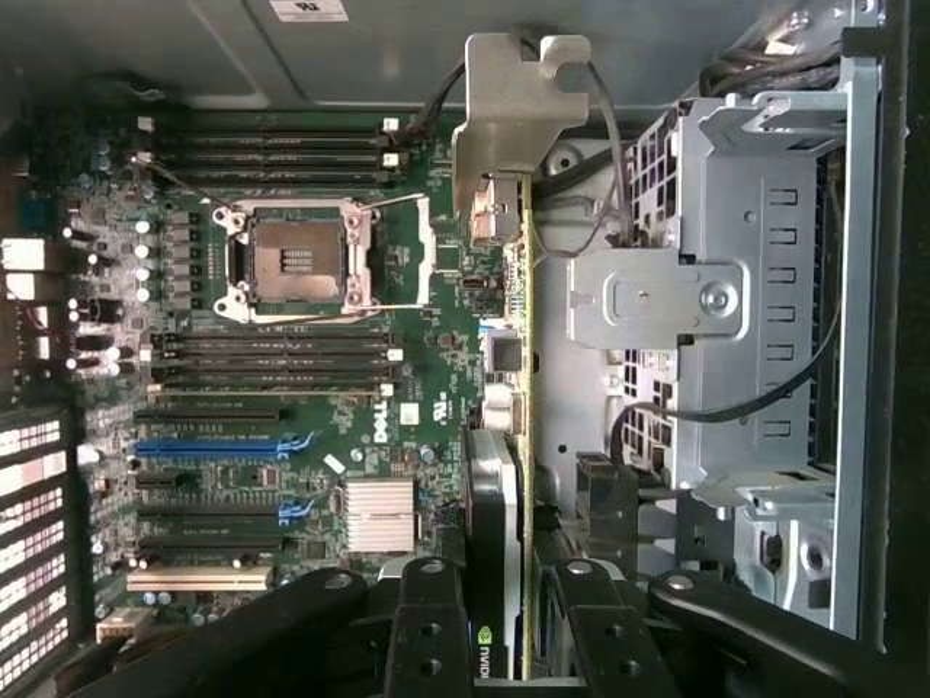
**Question:** I'd like to know the width of the silvery metal end bracket at pixel (634, 298).
(A) 0.05 m (B) 0.21 m (C) 0.08 m (D) 0.13 m
**Answer:** A

**Question:** Tell me how far into the scene the silvery metal end bracket at pixel (634, 298) sits, measured from the camera.
(A) 0.28 m (B) 0.14 m
**Answer:** A

**Question:** What is the real-world size of the silvery metal end bracket at pixel (634, 298) at its longest?
(A) 0.05 m (B) 0.09 m (C) 0.01 m (D) 0.02 m
**Answer:** B

